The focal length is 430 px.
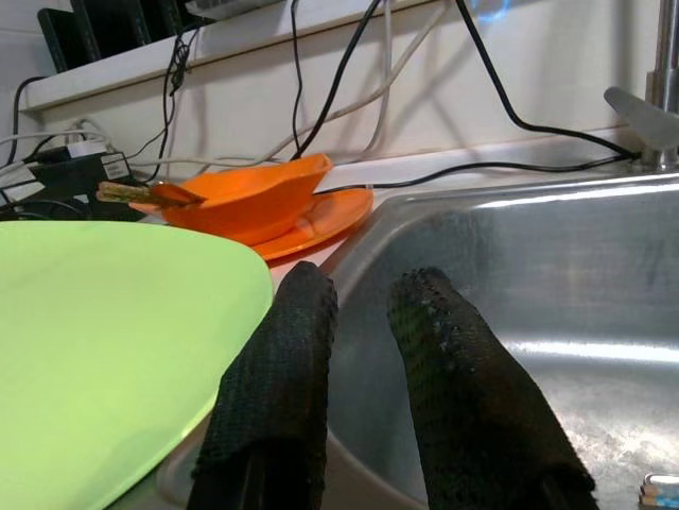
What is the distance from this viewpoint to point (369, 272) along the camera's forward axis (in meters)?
0.33

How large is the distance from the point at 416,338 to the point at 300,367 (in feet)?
0.09

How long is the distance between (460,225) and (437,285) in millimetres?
342

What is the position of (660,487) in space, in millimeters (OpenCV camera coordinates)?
(230, 170, 301)

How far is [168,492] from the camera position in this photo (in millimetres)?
128

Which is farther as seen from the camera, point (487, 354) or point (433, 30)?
point (433, 30)

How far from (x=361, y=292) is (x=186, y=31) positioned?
0.46m

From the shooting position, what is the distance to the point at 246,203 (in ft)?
1.14

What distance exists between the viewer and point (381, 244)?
361 millimetres

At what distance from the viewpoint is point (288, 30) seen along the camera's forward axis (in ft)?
1.65

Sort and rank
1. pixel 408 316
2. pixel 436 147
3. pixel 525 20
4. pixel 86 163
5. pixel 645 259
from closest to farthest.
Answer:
pixel 408 316, pixel 645 259, pixel 525 20, pixel 436 147, pixel 86 163

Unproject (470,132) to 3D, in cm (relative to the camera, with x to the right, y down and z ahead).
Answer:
(15.8, -14.1, 50.5)

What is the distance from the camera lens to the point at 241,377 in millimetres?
63

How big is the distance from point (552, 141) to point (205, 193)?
393mm

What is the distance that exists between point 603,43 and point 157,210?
461 mm

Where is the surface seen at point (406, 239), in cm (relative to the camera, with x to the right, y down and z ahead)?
(6.2, -0.9, 38.8)

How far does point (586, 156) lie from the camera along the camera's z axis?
1.475ft

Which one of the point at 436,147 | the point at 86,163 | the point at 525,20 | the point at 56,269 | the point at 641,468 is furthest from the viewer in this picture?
the point at 86,163

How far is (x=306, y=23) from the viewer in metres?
0.49

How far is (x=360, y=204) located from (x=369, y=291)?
0.14 metres

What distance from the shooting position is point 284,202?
14.59 inches

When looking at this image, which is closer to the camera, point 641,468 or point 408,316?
point 408,316

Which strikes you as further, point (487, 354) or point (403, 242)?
point (403, 242)
